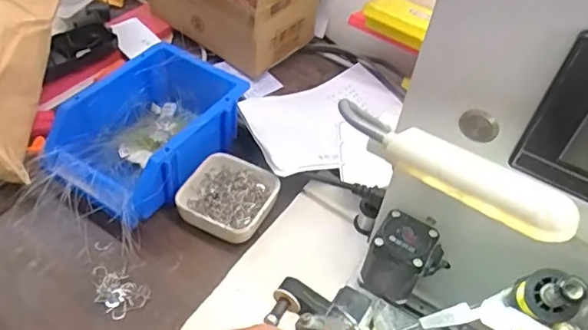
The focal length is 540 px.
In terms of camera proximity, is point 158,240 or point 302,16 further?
point 302,16

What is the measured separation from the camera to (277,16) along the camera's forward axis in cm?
63.6

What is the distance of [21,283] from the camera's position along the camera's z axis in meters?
0.470

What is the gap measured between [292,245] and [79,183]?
0.206m

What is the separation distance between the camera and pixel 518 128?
0.289 meters

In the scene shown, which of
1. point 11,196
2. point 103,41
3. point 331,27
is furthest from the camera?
point 331,27

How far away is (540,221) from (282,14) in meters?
0.489

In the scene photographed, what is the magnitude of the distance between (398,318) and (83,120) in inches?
13.87

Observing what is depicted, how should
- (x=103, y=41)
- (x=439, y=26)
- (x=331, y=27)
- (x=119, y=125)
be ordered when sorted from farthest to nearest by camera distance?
(x=331, y=27), (x=103, y=41), (x=119, y=125), (x=439, y=26)

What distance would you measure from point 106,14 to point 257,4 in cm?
26.4

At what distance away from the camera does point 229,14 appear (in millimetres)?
640

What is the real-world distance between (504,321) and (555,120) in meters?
0.108

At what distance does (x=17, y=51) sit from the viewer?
0.538m

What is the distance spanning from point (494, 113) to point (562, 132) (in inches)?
1.43

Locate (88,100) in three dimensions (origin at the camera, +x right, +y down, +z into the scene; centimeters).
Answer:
(-20.6, -6.4, 53.9)

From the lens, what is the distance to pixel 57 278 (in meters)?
0.474

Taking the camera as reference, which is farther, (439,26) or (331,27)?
(331,27)

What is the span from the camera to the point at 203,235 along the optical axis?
510 mm

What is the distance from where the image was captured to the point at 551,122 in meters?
0.267

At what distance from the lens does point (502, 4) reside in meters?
0.253

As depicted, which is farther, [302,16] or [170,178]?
[302,16]

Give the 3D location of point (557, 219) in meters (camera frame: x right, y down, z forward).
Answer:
(0.100, 0.021, 0.204)

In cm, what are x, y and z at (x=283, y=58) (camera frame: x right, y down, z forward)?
(-1.3, -13.7, 69.4)
